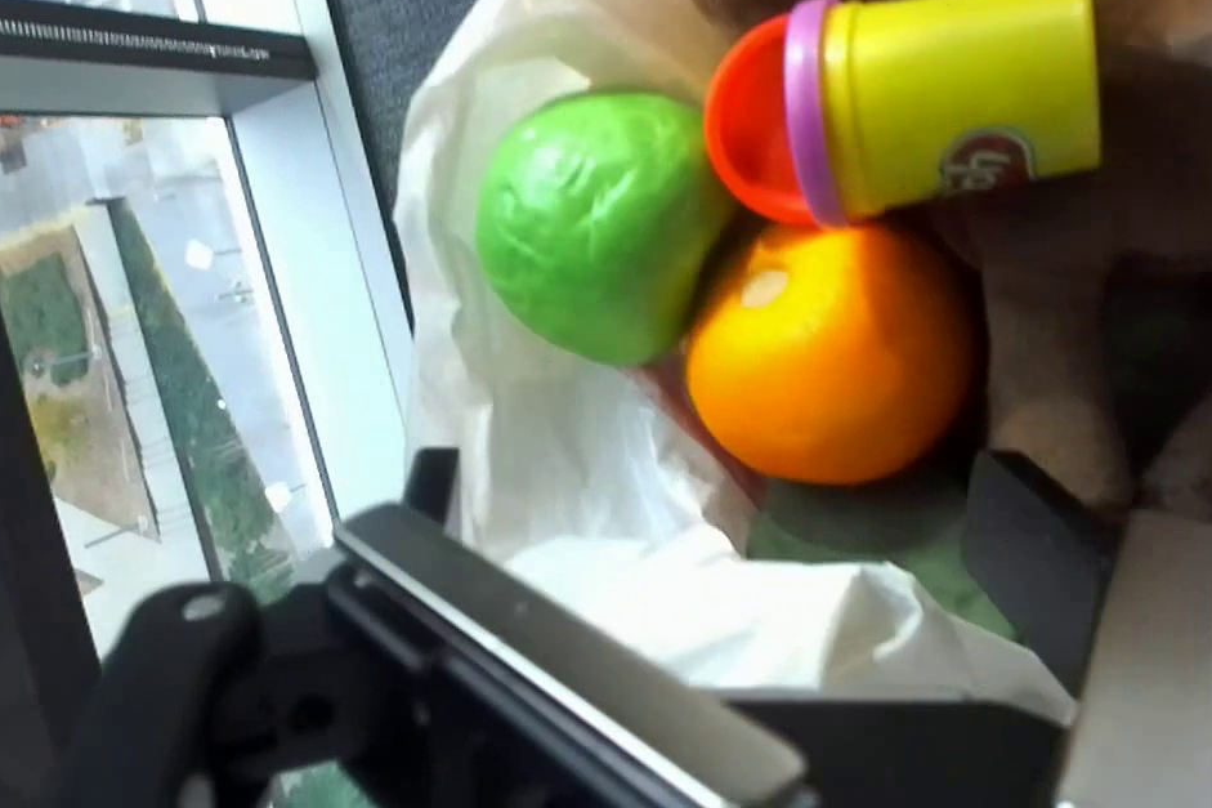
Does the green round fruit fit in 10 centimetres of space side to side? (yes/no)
Yes
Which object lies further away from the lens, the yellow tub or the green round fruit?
The green round fruit
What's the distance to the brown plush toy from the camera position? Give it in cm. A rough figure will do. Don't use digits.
Twenty centimetres
